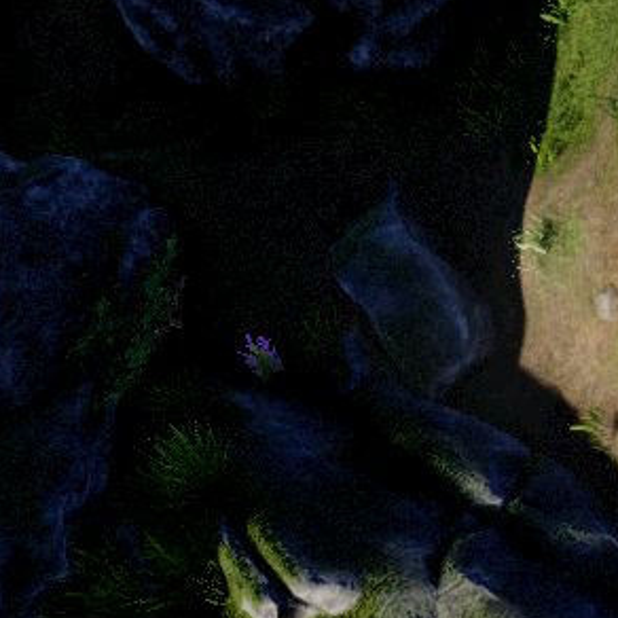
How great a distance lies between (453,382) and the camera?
7889 mm

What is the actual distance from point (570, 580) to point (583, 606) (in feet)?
0.90

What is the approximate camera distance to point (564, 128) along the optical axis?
7.99 m

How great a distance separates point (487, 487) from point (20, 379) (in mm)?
5687

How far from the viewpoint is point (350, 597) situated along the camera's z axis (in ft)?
17.9

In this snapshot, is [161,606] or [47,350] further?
[47,350]

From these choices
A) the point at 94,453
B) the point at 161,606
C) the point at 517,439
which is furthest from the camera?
the point at 94,453

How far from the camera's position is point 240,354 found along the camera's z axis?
9.01 m

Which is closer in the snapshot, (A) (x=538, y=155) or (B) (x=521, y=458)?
(B) (x=521, y=458)

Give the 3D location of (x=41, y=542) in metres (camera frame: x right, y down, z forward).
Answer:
(-2.65, 2.36, 6.68)

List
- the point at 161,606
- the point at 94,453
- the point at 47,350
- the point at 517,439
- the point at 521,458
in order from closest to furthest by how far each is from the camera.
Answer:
the point at 161,606, the point at 521,458, the point at 517,439, the point at 94,453, the point at 47,350

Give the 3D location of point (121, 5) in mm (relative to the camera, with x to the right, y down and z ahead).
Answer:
(-3348, -5383, 13349)

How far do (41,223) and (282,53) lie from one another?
4896mm

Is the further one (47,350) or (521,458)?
(47,350)

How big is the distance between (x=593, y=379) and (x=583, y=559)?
2059 mm

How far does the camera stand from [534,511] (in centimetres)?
595

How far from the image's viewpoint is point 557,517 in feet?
19.4

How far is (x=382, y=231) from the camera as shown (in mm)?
8787

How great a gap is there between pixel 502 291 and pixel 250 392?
3.37m

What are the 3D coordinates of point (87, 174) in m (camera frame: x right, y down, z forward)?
(-3.24, -1.90, 10.61)

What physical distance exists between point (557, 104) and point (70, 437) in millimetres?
6893

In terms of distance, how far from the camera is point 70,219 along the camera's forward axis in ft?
32.5

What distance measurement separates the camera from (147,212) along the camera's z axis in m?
10.2
